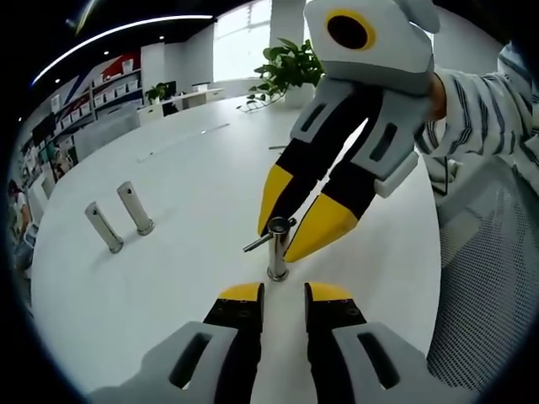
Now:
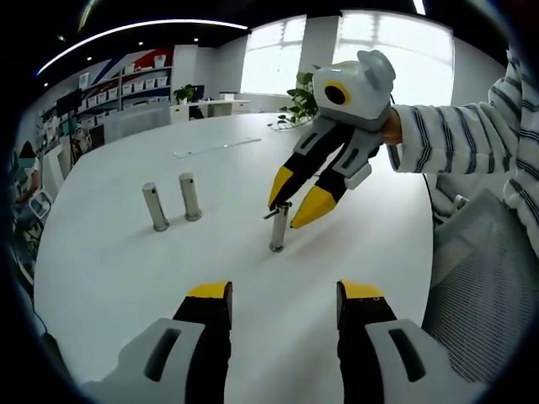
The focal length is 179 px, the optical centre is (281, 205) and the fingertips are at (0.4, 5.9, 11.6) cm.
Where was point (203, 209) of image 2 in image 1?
[154, 219]
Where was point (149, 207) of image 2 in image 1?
[97, 229]
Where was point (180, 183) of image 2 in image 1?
[119, 196]
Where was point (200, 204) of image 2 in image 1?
[150, 213]
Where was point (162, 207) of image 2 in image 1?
[110, 226]
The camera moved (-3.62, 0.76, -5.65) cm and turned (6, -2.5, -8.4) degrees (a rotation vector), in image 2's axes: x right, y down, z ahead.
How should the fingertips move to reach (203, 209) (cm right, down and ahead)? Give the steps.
Same point in image 1: (154, 219)
Lens distortion: too large to triangulate
Depth by eye ≈ 24.7 cm
Right of the camera ≈ -11.6 cm
Down from the camera ≈ 0.7 cm
Offset = (right, down, depth) - fingertips = (-11.6, 0.7, 24.7) - (0.4, 5.9, 11.6) = (-12.0, -5.2, 13.1) cm
Between the fingers? no
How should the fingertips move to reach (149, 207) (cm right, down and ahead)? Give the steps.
Same point in image 1: (97, 229)
Lens distortion: too large to triangulate
Depth by eye ≈ 17.9 cm
Right of the camera ≈ -16.5 cm
Down from the camera ≈ 0.2 cm
Offset = (right, down, depth) - fingertips = (-16.5, 0.2, 17.9) - (0.4, 5.9, 11.6) = (-16.9, -5.7, 6.3) cm
Between the fingers? no
